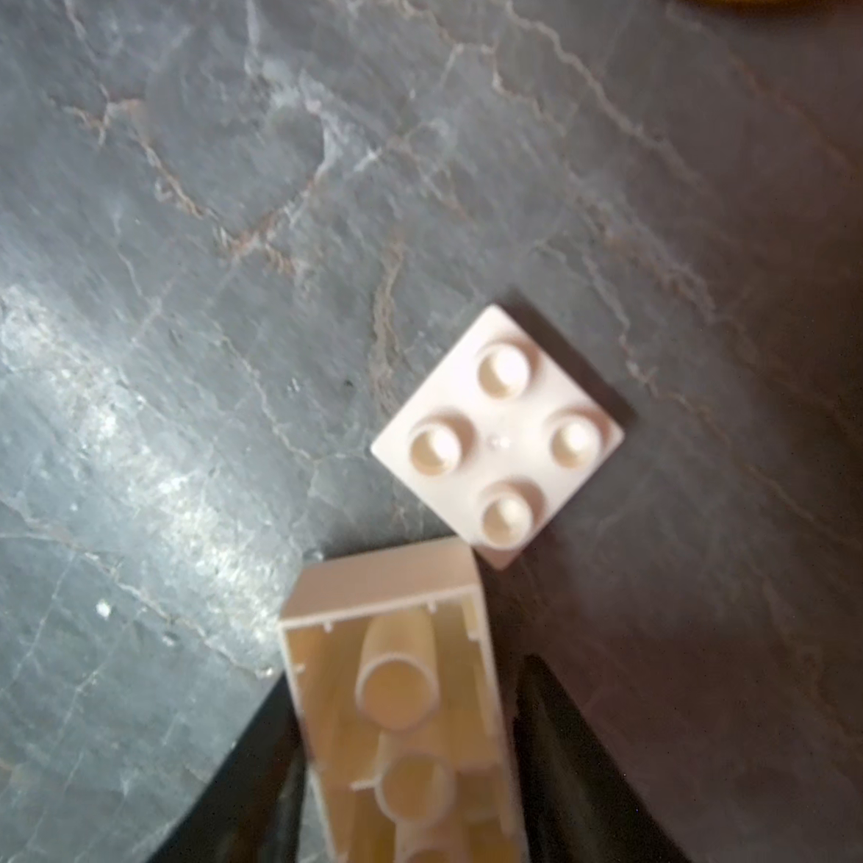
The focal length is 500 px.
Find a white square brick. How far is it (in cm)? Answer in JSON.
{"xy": [500, 435], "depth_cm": 8.6}
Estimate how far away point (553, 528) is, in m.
0.097
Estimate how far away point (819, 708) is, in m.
0.102
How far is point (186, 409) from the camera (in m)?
0.094
